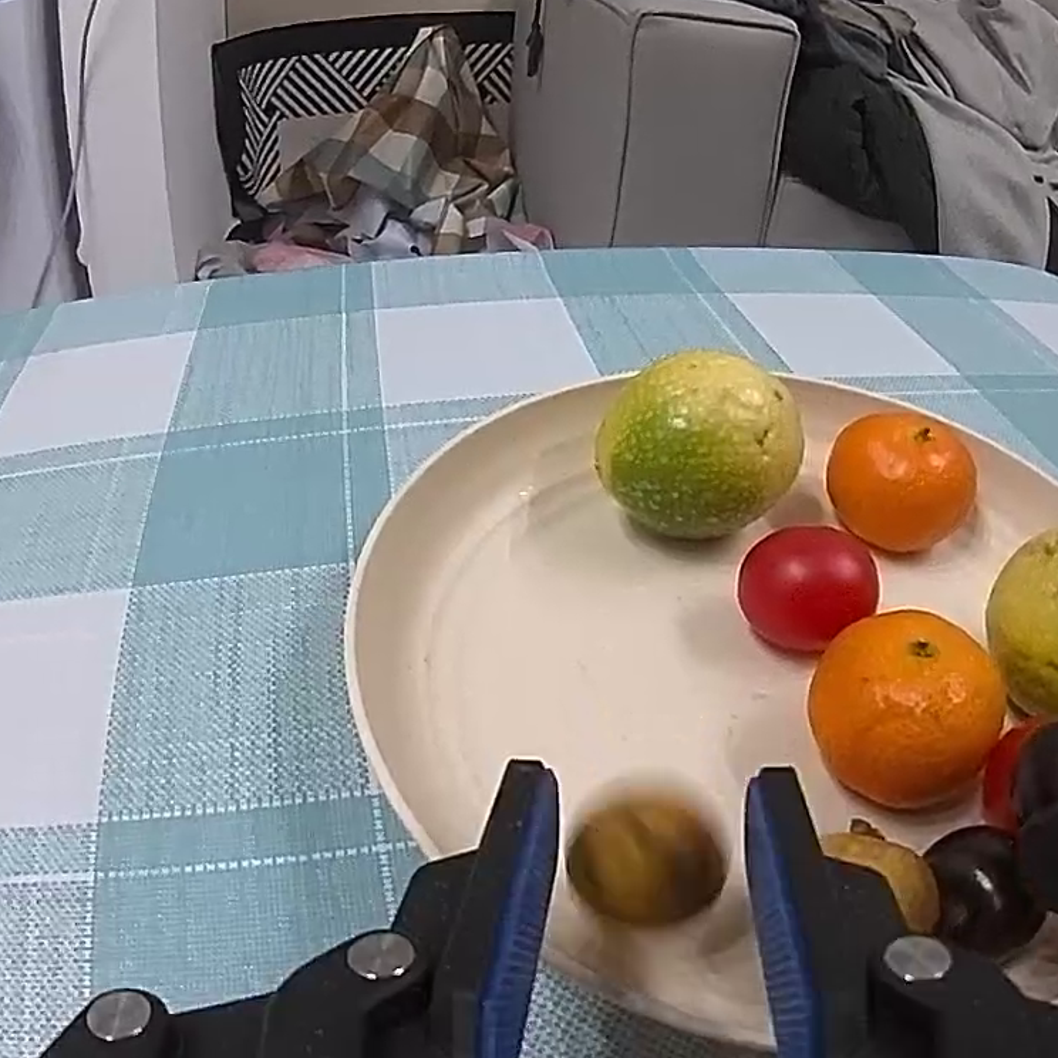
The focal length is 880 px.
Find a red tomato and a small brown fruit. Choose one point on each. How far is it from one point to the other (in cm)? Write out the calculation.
Red tomato: pixel (807, 588), depth ≈ 19.0 cm
Small brown fruit: pixel (643, 861), depth ≈ 11.5 cm
Gap across the image ≈ 5.0 cm
Depth gap = 19.0 - 11.5 = 7.5 cm
Total distance = sqrt(gap across the image^2 + depth gap^2) = sqrt(5.0^2 + 7.5^2) = 9.0 cm
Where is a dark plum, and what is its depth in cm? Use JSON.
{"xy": [980, 886], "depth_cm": 13.8}
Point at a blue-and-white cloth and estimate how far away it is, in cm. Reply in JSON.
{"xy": [34, 669], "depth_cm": 17.4}
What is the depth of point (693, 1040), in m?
0.135
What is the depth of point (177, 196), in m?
0.966
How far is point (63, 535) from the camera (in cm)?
21.0
